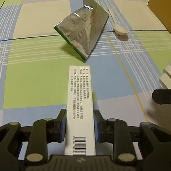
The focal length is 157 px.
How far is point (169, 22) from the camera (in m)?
0.38
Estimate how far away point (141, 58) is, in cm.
30.8
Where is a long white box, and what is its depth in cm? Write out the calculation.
Pixel: (79, 100)
Endpoints: (66, 110), (93, 110)
Size in pixels = 93 - 66 = 27 px
True size ≈ 2.6 cm
Depth = focal length · true size / size in pixels = 157 · 2.6 / 27 = 15.1 cm
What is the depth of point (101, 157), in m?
0.06
